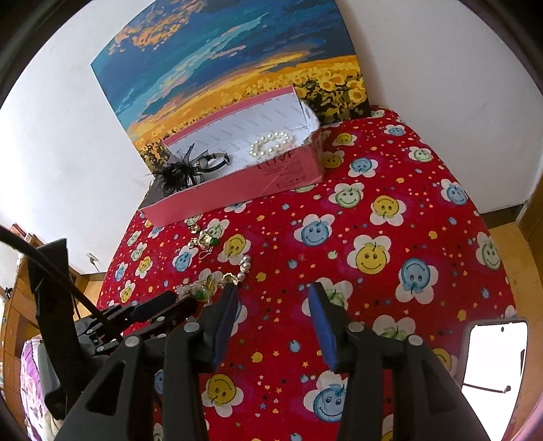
Q1. Would you say point (276, 236) lies more than 0.1 m from where the camera is? Answer yes or no.
A1. Yes.

Q2. Can you tell me which is farther away, point (247, 400) or point (352, 133)?
A2. Point (352, 133).

Q3. Depth of point (275, 126) from the viewer (metres)? A rough figure will do.
A3. Approximately 0.33 m.

Q4. Which is at less depth: point (241, 140) or point (386, 326)?
A4. Point (386, 326).

Q5. i need the depth for point (161, 104)
Give it in metres. A rough figure will do.
A5. Approximately 0.31 m.

